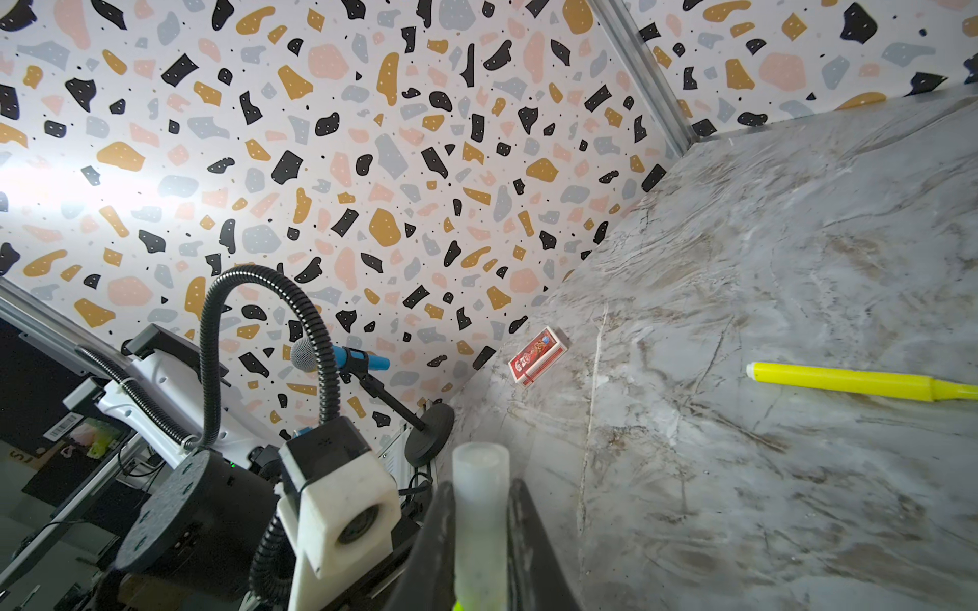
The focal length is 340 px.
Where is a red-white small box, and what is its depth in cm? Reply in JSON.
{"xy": [535, 359], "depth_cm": 52.2}
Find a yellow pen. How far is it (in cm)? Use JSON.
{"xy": [867, 383], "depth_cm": 23.1}
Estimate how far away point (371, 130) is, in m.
0.608
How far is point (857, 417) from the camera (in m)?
0.232
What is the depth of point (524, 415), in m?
0.483
